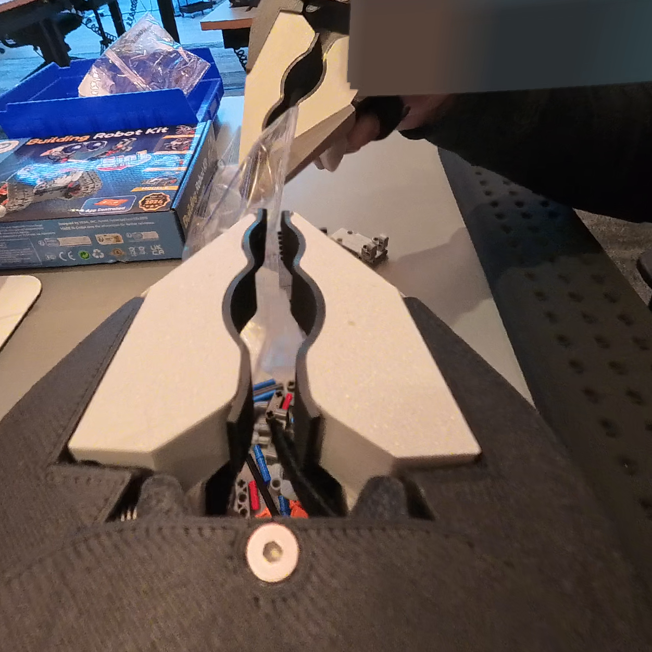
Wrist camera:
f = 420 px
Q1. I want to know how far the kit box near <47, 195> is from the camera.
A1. 39.4cm

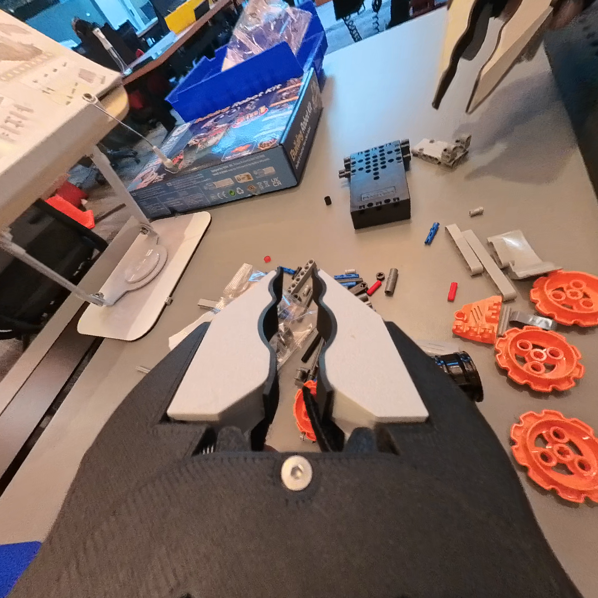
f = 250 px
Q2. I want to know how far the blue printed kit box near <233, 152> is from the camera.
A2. 35.2cm

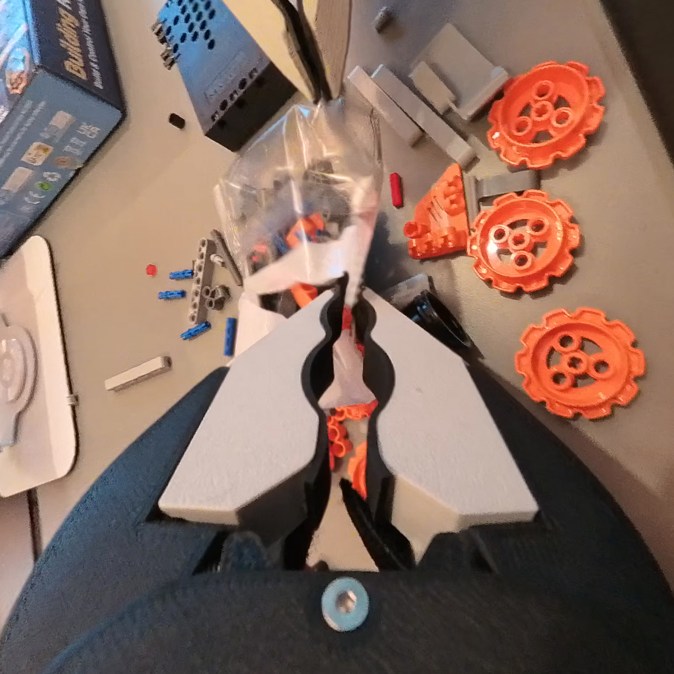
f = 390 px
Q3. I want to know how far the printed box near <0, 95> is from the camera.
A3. 28.9cm

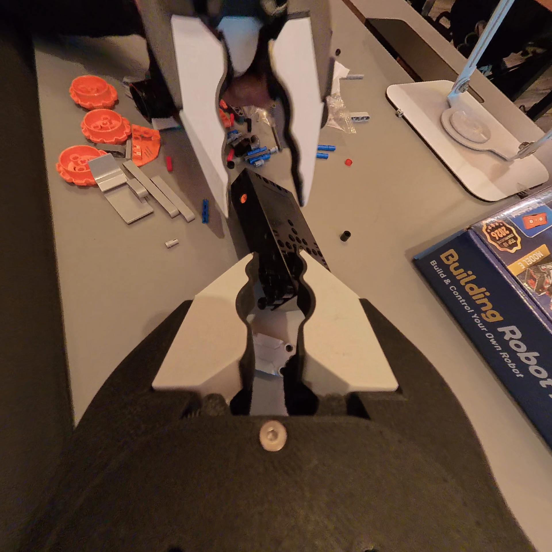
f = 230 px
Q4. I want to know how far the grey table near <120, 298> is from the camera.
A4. 16.9cm

